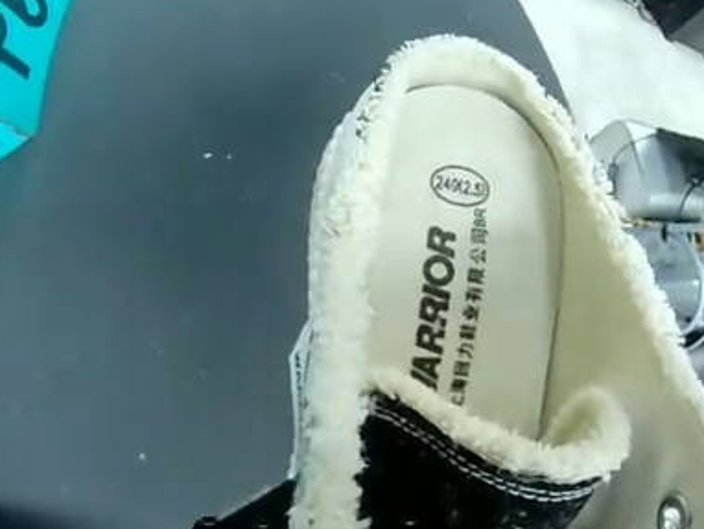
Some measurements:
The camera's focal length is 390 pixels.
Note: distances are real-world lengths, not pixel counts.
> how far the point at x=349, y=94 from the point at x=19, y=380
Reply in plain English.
The distance from the point at x=349, y=94 to the point at x=19, y=380 is 30.8cm.
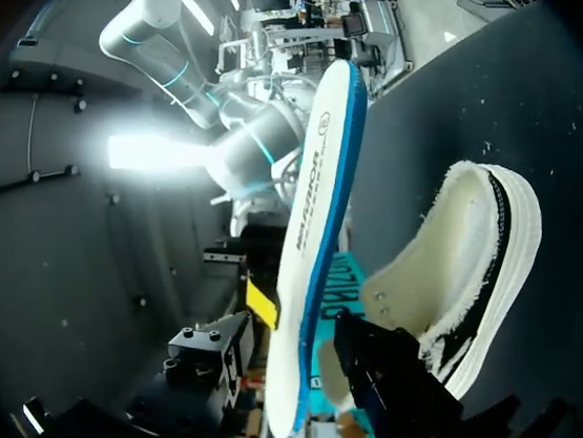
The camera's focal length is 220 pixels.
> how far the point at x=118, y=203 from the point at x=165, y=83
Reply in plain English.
The distance from the point at x=118, y=203 to the point at x=165, y=83 is 244.7cm.
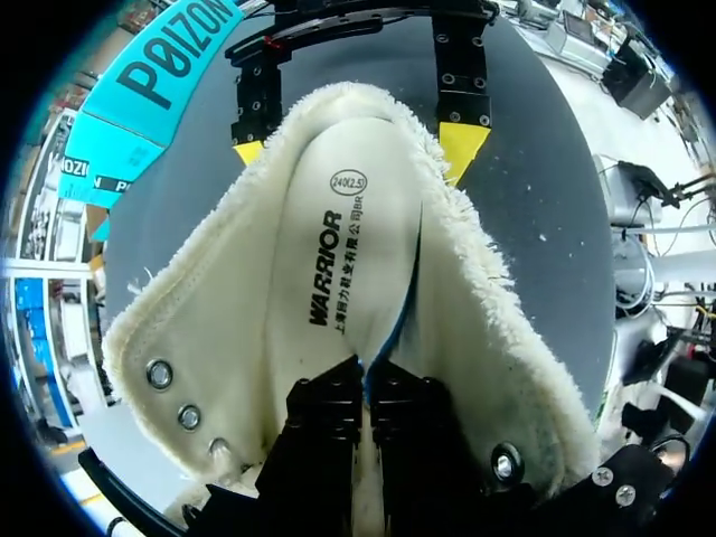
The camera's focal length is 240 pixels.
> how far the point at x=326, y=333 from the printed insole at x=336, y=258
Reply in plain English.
The distance from the point at x=326, y=333 to the printed insole at x=336, y=258 is 3.4cm.
